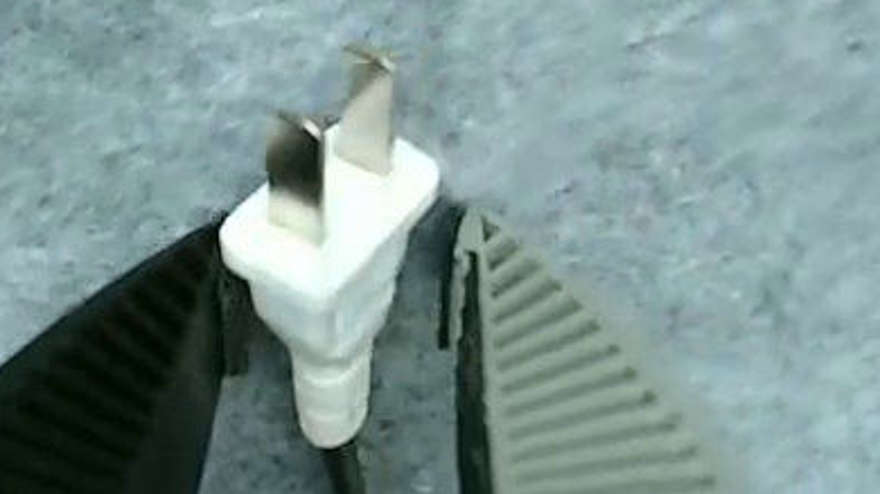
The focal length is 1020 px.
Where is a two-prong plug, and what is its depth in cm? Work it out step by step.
Pixel: (323, 258)
Edge pixels: (231, 213), (400, 268)
Size in the image = sqrt((400 - 231)^2 + (268 - 213)^2) = 178 px
Real size ≈ 2.0 cm
Distance = focal length * real size / size in the image = 1020 * 2.0 / 178 = 11.5 cm
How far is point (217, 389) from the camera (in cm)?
12.1
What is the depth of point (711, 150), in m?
0.119
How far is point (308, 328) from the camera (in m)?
0.109
